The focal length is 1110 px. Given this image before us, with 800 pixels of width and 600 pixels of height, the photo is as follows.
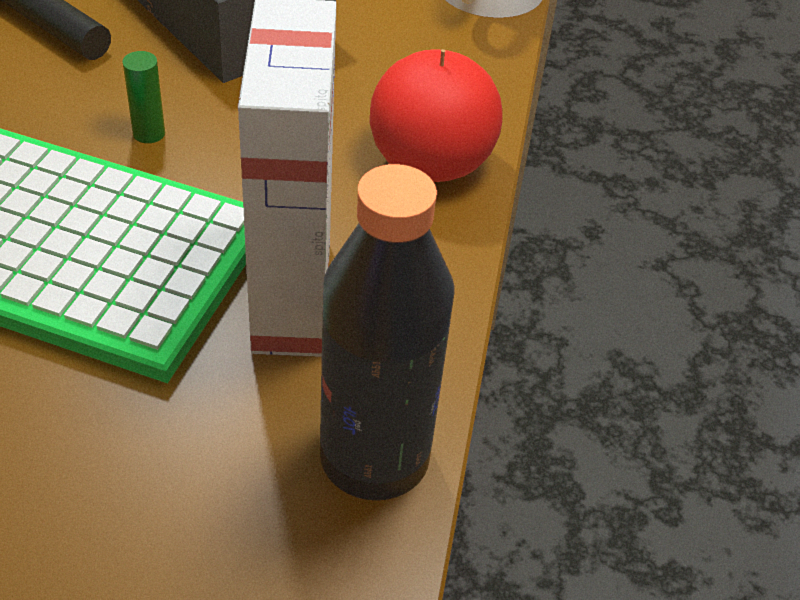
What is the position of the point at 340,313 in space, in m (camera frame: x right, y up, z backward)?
(-0.024, -0.005, -0.450)

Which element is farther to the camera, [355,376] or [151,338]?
[151,338]

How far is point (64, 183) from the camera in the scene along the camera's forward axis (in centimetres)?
64.6

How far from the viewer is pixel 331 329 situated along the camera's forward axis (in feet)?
1.517

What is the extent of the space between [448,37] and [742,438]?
999 millimetres

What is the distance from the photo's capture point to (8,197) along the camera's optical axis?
63.5cm

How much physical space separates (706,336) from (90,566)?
1376 millimetres

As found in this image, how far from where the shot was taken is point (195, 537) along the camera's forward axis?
51.5 centimetres

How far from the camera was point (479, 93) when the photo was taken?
25.52 inches

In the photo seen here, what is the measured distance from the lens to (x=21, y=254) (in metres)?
0.606

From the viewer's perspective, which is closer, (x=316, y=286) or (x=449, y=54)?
(x=316, y=286)

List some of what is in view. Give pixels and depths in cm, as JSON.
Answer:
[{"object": "box", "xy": [287, 171], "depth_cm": 49.7}]

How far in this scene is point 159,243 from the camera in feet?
2.028

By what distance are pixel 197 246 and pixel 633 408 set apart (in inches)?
44.07

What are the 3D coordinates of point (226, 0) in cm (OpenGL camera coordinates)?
(-11.0, 18.9, -70.4)

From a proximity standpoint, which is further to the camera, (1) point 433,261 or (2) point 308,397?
(2) point 308,397

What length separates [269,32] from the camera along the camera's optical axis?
20.00 inches

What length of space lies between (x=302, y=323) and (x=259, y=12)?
0.156 m
